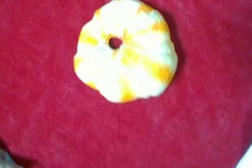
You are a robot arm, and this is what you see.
To grasp the pumpkin seen at 125,50, the gripper must open about 111mm.
The pumpkin seen at 125,50 is at a depth of 407mm.
